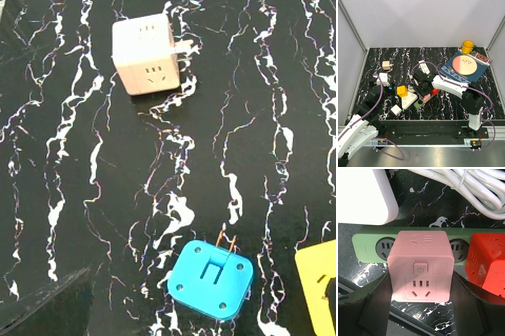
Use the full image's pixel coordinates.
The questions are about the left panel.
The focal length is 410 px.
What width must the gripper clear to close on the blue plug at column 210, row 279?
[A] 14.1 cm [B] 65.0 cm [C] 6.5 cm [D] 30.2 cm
[C]
